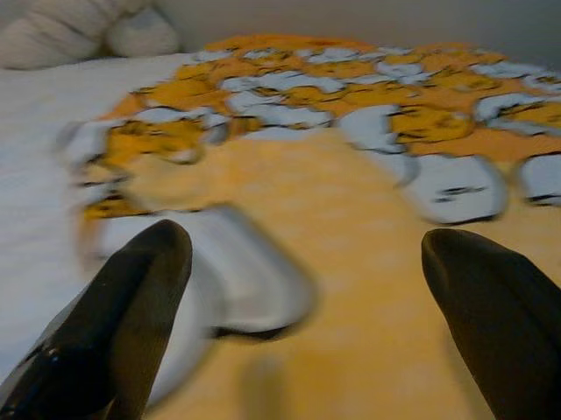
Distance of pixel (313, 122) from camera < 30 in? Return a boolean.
True
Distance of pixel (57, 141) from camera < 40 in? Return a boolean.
True
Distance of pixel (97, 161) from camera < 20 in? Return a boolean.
True
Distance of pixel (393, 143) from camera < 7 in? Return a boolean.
False
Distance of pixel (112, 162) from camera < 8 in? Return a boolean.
False
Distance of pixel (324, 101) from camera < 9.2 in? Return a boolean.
False
